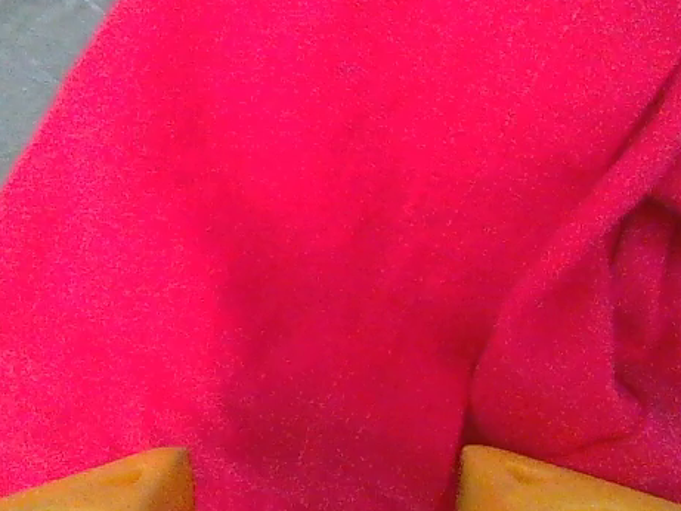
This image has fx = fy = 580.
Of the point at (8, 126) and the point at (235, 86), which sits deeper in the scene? point at (8, 126)
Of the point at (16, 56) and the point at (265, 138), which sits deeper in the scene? point at (16, 56)
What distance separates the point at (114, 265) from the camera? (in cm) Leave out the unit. 10.7
